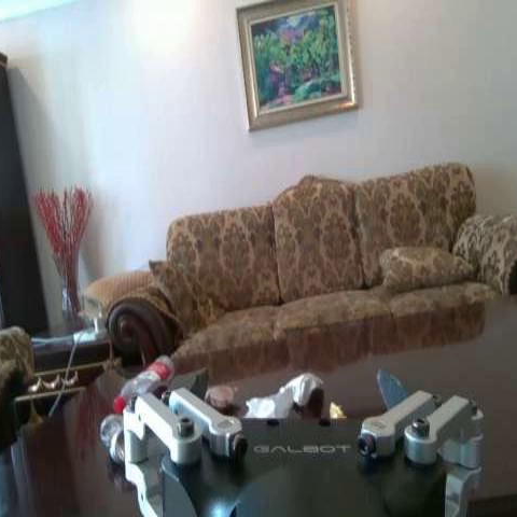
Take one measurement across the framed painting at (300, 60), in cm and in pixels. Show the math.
True size ≈ 76.9 cm
Edges: (243, 67), (352, 55)
Size in the image = √((352 − 243)² + (67 − 55)²) = 110 px
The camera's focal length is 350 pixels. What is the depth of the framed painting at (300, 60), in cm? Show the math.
Distance = focal length × true size / size in the image = 350 × 76.9 / 110 = 244.7 cm
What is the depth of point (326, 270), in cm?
220.9
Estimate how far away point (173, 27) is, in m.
2.541
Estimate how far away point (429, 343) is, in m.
1.000
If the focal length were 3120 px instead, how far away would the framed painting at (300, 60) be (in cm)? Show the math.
Distance = focal length × true size / size in the image = 3120 × 76.9 / 110 = 2181.2 cm
